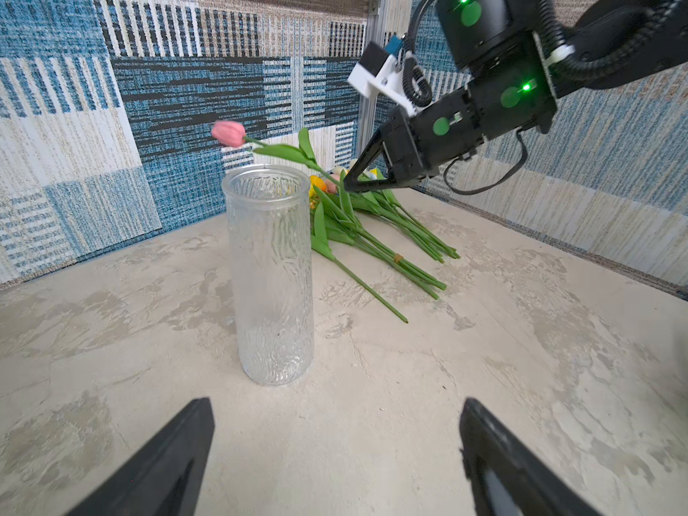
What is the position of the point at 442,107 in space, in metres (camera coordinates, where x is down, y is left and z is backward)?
(-0.135, -0.093, -0.277)

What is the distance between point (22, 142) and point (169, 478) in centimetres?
51.2

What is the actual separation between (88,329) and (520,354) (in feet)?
1.729

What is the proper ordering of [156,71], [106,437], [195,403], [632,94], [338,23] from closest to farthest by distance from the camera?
[195,403]
[106,437]
[156,71]
[632,94]
[338,23]

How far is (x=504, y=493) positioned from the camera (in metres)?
0.083

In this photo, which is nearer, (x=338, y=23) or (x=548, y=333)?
(x=548, y=333)

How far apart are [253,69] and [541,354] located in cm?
63.6

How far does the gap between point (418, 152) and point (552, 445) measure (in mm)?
294

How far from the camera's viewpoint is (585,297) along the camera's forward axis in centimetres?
46.3

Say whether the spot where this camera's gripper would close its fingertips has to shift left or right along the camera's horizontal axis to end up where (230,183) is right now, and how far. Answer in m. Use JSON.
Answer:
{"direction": "left", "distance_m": 0.082}

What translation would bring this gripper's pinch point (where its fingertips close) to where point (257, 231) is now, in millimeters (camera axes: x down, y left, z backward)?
(-66, 60, -115)

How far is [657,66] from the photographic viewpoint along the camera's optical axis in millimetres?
202

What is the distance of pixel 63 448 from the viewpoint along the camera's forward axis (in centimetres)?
24.7

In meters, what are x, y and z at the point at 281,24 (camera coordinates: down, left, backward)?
(-0.420, 0.121, -0.539)

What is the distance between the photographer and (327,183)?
23.06 inches

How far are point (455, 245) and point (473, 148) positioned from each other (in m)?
0.286

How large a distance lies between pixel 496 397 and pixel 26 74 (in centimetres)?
65.9

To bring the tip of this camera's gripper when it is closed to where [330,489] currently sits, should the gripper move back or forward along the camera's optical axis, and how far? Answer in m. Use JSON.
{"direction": "forward", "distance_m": 0.150}

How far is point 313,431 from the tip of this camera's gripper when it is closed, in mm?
212

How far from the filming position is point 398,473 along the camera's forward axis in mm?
259

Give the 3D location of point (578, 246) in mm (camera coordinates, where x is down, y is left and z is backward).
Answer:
(-24, -470, -599)

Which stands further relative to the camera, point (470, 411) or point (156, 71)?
point (156, 71)

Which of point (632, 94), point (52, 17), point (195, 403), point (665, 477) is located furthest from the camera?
point (632, 94)

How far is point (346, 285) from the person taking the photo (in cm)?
43.9

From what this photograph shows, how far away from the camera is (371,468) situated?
0.851ft

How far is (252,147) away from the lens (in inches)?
23.72

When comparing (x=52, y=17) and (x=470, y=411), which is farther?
(x=52, y=17)
